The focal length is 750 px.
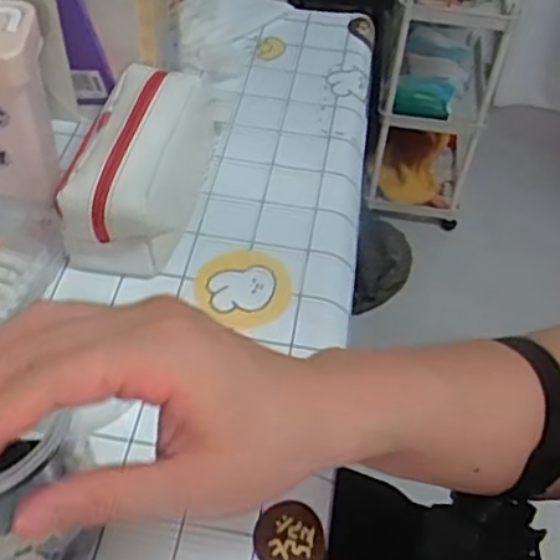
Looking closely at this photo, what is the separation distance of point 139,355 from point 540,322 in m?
2.105

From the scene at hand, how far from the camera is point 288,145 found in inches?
29.17

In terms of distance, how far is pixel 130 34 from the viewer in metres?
0.677

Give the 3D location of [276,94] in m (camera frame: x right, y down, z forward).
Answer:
(-0.004, -0.200, 0.796)

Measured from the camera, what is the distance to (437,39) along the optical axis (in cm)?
165.9

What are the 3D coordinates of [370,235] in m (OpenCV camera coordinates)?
(0.104, -0.051, 0.850)

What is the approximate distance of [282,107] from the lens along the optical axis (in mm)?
781

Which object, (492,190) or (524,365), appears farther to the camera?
(492,190)

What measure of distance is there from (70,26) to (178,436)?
0.490 m

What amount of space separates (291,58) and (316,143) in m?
0.142

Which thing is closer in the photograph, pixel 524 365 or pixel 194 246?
pixel 524 365

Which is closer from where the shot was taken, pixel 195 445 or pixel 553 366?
pixel 195 445

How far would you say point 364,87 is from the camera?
0.822m

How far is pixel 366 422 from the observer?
322 millimetres

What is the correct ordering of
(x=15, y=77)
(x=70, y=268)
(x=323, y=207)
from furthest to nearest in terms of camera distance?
(x=323, y=207)
(x=70, y=268)
(x=15, y=77)

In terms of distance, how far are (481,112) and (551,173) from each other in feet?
1.781

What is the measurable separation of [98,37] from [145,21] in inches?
1.81

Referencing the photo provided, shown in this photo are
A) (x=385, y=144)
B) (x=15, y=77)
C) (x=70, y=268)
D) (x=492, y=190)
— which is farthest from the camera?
(x=492, y=190)

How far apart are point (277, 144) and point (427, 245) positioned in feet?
4.541

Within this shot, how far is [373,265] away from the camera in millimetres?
854

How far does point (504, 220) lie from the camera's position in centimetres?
205.1

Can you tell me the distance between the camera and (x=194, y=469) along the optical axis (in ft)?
0.944

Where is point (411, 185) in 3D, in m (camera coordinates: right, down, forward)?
(0.309, -0.222, 1.739)
